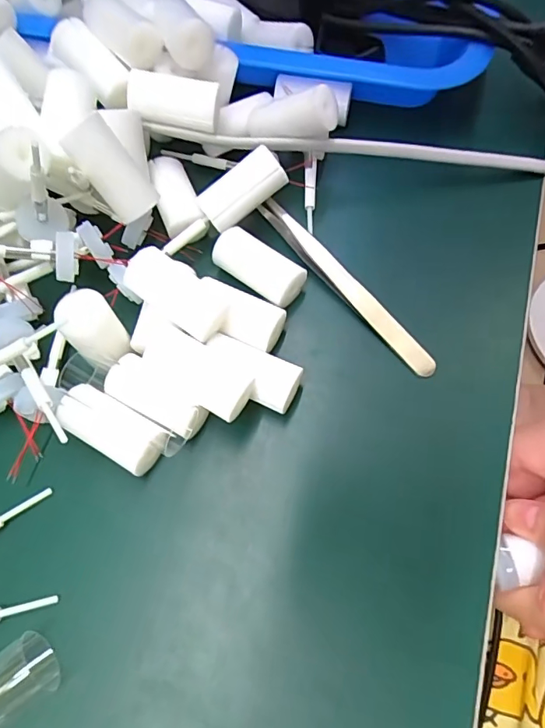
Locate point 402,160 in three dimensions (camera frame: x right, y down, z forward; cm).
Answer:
(6.4, -10.1, 24.2)

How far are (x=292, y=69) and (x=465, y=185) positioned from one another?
0.105 m

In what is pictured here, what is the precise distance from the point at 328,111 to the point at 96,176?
4.19 inches

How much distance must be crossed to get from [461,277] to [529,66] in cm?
10.7

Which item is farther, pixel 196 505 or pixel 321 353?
pixel 321 353

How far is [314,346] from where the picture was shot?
0.217 meters

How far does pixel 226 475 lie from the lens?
0.198 meters

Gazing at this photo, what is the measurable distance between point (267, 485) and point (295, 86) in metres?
0.198

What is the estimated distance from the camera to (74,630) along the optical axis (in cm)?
17.7

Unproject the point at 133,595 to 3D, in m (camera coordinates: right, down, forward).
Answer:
(-0.052, 0.086, 0.181)

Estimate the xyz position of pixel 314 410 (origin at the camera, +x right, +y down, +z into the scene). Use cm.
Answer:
(1.8, 2.0, 20.9)

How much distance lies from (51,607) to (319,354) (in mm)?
144

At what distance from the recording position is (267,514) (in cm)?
19.3

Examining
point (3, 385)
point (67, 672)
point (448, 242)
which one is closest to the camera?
point (67, 672)

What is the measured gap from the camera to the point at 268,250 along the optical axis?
0.732 feet

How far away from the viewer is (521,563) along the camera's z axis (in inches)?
7.43

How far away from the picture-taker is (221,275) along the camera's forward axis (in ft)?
0.731

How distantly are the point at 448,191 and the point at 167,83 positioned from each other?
147mm

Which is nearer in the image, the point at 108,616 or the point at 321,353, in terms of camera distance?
the point at 108,616

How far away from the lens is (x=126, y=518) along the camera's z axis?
7.55 inches

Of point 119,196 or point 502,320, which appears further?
point 502,320

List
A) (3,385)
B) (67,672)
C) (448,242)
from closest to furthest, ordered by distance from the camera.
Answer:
(67,672)
(3,385)
(448,242)

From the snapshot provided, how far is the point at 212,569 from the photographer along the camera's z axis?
0.182 metres
